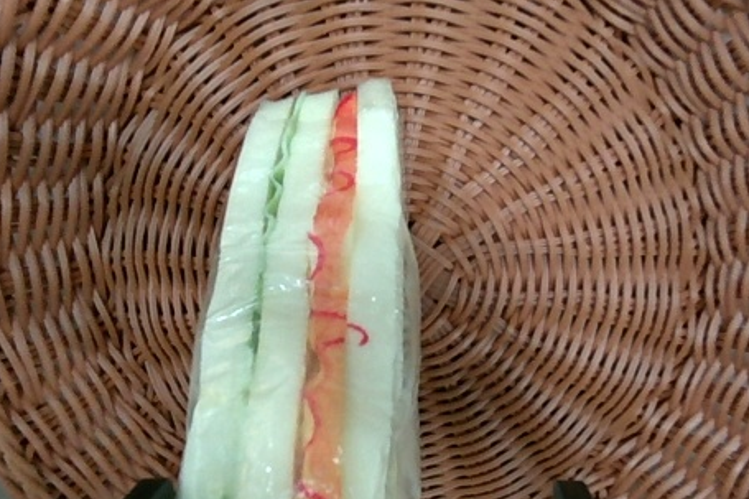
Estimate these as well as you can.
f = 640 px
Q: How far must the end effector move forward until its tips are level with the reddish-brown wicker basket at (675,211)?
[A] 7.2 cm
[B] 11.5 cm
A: A
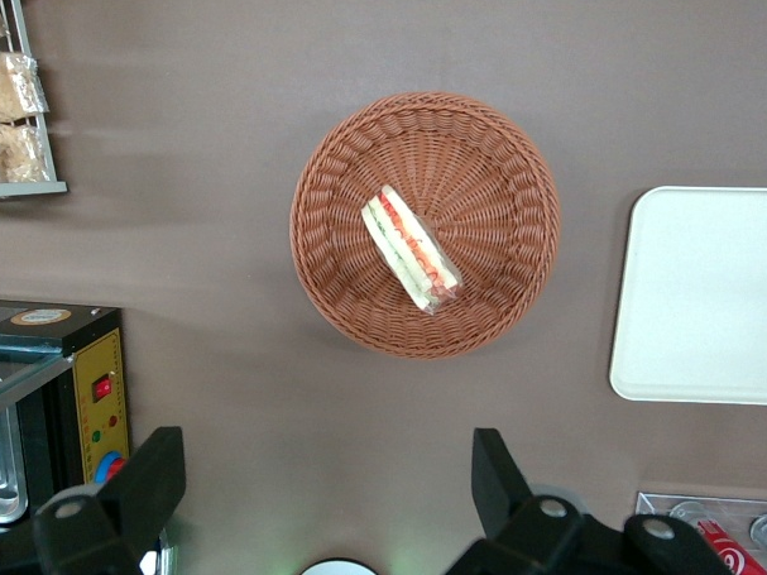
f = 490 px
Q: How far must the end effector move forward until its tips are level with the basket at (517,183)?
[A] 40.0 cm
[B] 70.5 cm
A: A
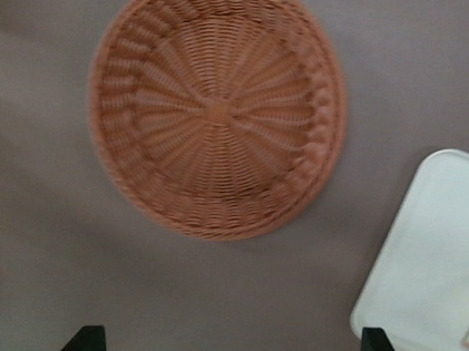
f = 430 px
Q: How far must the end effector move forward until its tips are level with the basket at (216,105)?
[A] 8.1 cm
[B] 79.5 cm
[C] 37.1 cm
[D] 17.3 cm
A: C
